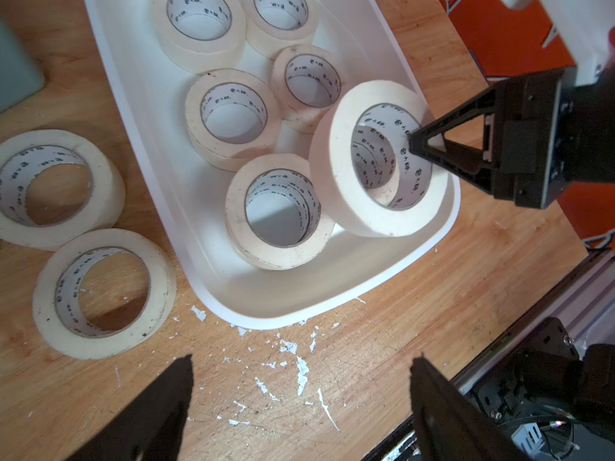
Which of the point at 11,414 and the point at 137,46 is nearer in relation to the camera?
the point at 11,414

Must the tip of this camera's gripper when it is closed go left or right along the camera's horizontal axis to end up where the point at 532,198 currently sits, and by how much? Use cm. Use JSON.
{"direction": "right", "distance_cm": 14.8}

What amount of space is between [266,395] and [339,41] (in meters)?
0.477

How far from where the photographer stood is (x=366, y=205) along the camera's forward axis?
20.5 centimetres

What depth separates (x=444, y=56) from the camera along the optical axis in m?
0.488

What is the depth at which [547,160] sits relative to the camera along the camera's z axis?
0.518ft

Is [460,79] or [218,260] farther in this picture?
[460,79]

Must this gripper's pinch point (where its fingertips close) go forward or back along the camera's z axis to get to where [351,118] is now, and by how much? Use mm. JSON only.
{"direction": "forward", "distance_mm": 109}

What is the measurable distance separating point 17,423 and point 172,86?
1.228 feet

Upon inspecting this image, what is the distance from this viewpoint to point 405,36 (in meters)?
0.469

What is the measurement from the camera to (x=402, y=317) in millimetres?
364

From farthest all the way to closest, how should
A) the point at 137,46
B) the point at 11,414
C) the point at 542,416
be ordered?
the point at 542,416
the point at 137,46
the point at 11,414

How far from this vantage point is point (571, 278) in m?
0.470

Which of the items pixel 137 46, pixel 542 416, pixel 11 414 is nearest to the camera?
pixel 11 414

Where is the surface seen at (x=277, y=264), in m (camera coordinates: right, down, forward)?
(-0.030, 0.031, 0.255)

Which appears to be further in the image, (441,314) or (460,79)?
(460,79)

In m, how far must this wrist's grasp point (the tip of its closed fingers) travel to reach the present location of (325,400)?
0.262

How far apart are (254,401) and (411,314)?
0.753 ft

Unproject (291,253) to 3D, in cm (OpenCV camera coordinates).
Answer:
(-1.7, 2.1, 26.0)

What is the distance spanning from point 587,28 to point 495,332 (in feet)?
1.242

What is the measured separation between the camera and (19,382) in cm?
23.9

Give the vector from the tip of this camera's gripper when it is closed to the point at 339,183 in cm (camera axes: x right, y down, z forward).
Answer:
(2.8, -8.2, 10.1)

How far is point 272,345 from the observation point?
1.018ft

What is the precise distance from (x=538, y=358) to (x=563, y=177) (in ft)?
1.099

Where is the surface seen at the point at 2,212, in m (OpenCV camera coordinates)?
(-0.289, -0.016, 0.230)

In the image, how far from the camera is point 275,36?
1.142 ft

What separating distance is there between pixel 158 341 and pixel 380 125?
1.032 feet
